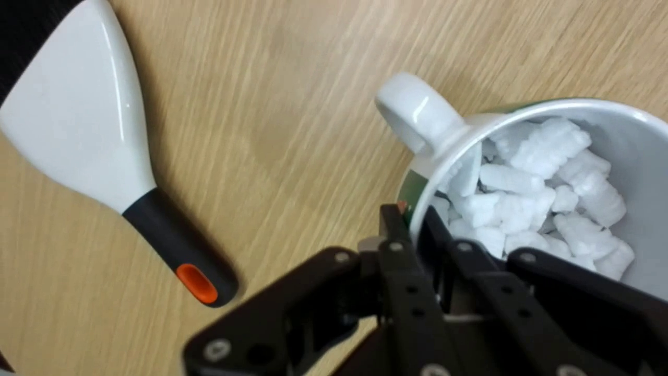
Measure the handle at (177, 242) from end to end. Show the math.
Real size ≈ 10.0 cm
Endpoints: (139, 199), (229, 300)
Size in pixels = √((229 − 139)² + (300 − 199)²) = 135 px
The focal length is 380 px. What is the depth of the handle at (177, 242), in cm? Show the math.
Distance from the camera = focal length × real size ÷ size in pixels = 380 × 10.0 ÷ 135 = 28.1 cm
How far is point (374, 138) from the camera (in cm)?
25.1
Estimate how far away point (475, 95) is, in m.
0.227
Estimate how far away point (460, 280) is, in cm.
11.3
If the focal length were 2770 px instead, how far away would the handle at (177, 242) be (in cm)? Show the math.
Distance from the camera = focal length × real size ÷ size in pixels = 2770 × 10.0 ÷ 135 = 205.2 cm
